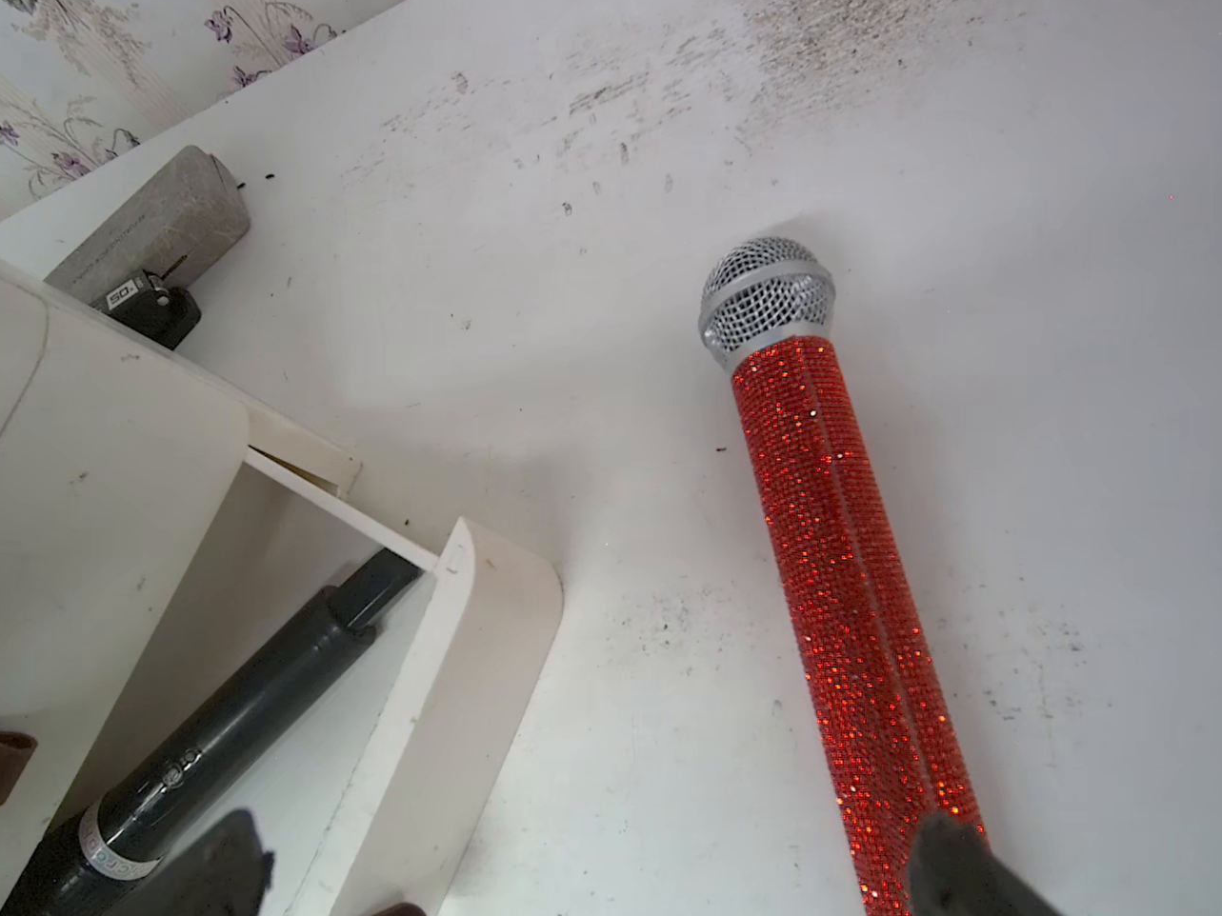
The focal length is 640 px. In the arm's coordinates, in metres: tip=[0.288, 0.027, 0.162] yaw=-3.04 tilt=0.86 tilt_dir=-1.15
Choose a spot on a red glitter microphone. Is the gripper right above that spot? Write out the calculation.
Red glitter microphone: pixel (843, 629)
Going straight down, the gripper lands at: (728, 780)
Error right in the picture ≈ 0.044 m
Error up in the picture ≈ 0.045 m
Picture right, in the arm's axes = (cos(yaw), sin(yaw)) = (cos(-3.04), sin(-3.04)) = (-0.995, -0.101)
Picture up, in the arm's axes = (-sin(yaw), cos(yaw)) = (0.101, -0.995)
Move = error right × picture right + error up × picture up = 0.044 × (-0.995, -0.101) + 0.045 × (0.101, -0.995) = (-0.039, -0.049) m
Goal = tip + move = (0.288, 0.027) + (-0.039, -0.049) = (0.249, -0.022) m
Distance to move = √((-0.039)² + (-0.049)²) = 0.063 m
Lined up (within 0.02 m)? 0.063 ≥ 0.02, so no
